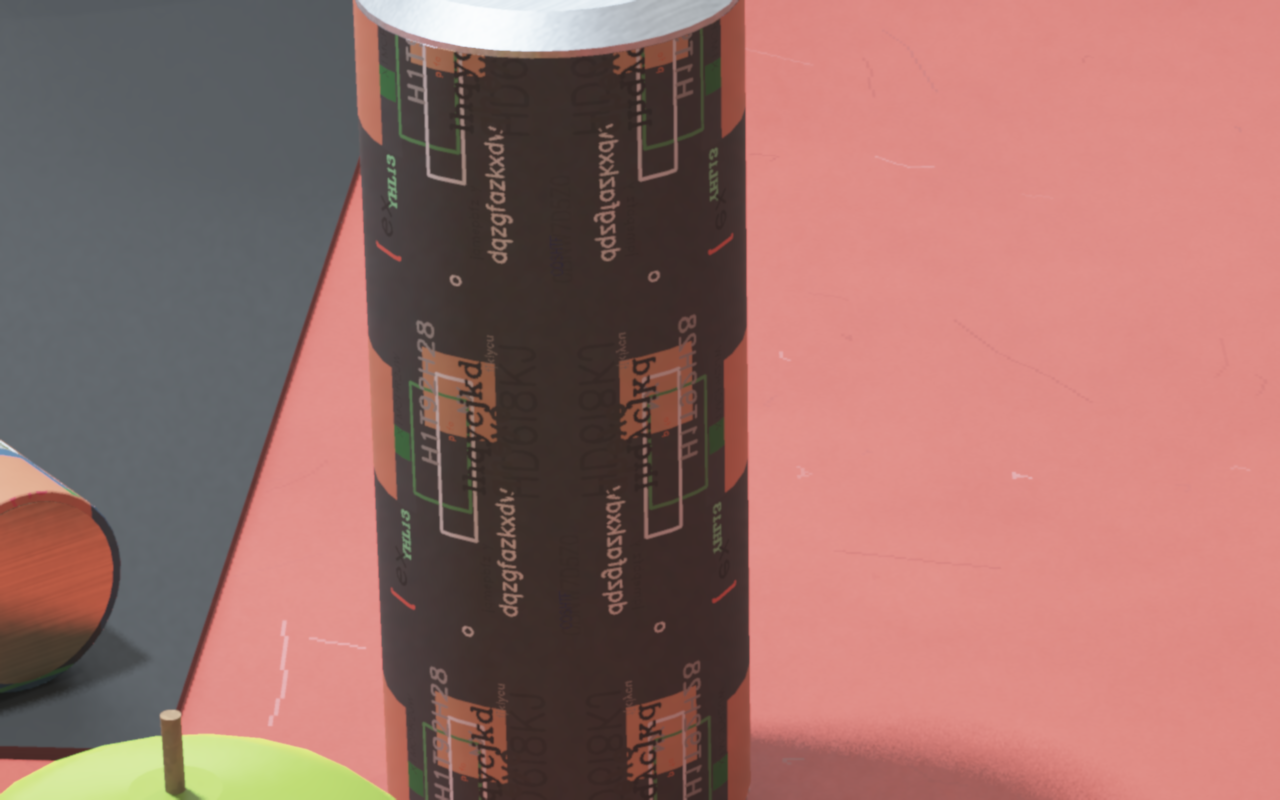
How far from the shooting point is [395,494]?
705 millimetres

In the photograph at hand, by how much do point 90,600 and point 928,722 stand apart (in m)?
0.13

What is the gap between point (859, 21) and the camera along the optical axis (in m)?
1.02

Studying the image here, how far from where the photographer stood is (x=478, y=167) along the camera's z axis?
671 millimetres

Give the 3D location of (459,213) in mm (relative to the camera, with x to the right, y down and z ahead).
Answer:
(-24, -25, 676)

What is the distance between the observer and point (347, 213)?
3.081ft

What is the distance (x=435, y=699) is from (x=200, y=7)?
1.127ft

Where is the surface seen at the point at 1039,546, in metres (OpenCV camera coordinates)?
(0.064, 0.024, 0.815)

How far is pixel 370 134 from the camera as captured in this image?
68.5cm

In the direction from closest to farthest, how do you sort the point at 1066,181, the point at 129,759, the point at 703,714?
the point at 129,759 → the point at 703,714 → the point at 1066,181

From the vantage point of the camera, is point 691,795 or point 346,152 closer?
point 691,795

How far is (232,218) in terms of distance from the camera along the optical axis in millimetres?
932

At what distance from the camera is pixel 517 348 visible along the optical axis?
0.68 meters

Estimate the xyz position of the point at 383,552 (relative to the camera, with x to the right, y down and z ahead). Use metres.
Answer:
(-0.036, 0.022, 0.715)

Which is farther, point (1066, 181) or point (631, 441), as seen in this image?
point (1066, 181)

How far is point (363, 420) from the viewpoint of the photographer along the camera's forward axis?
0.86 m

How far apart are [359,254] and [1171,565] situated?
7.29 inches

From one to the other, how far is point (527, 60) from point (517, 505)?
0.215 feet

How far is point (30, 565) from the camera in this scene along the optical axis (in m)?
0.76

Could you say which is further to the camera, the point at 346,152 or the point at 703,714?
the point at 346,152

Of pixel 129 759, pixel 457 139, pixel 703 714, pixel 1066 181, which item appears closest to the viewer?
pixel 129 759

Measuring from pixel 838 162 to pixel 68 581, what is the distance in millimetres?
236

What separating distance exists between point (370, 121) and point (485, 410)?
0.04 metres
